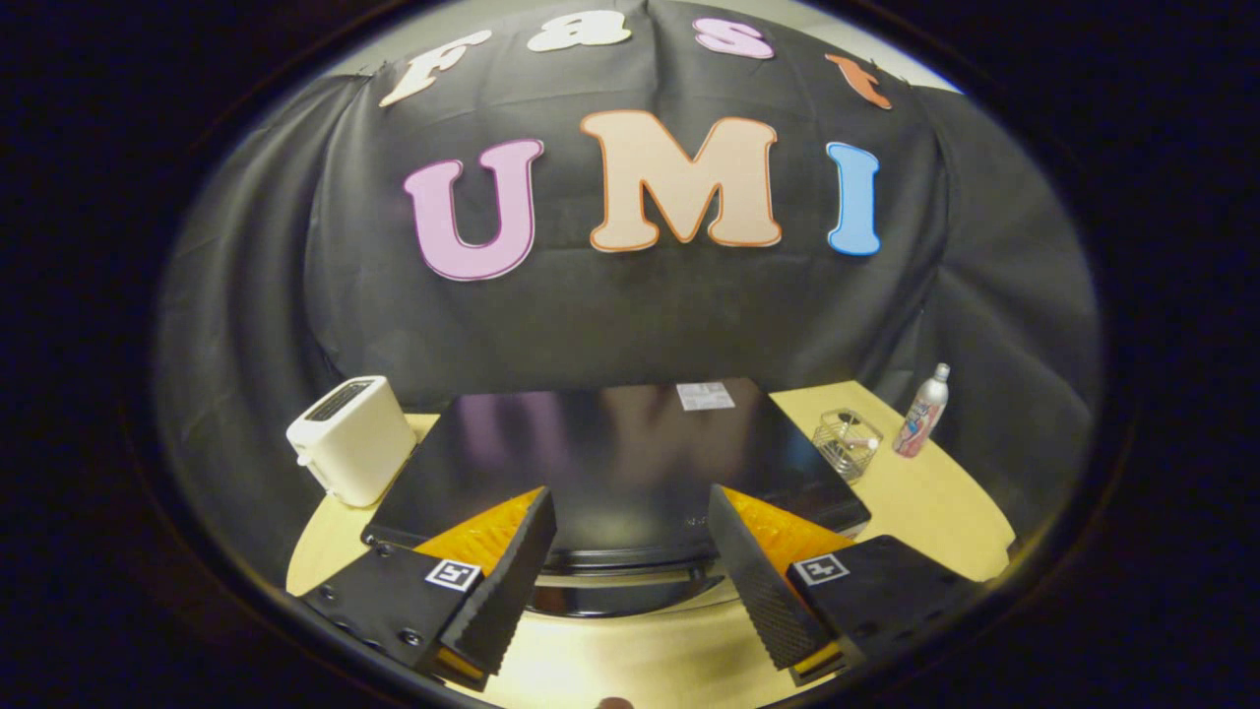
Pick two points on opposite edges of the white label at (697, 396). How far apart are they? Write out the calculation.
Physical size ~ 5.2 cm
Edge pixels: (679, 398), (729, 395)
Size in the image = sqrt((729 - 679)**2 + (398 - 395)**2) = 50 px
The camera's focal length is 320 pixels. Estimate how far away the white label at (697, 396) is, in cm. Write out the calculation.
Distance from the camera = focal length * physical size / size in the image = 320 * 5.2 / 50 = 33.3 cm
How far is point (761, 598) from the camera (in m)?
0.07
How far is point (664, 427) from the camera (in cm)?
27.0
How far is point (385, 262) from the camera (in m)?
0.51
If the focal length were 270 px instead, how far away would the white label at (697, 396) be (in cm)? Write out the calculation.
Distance from the camera = focal length * physical size / size in the image = 270 * 5.2 / 50 = 28.1 cm
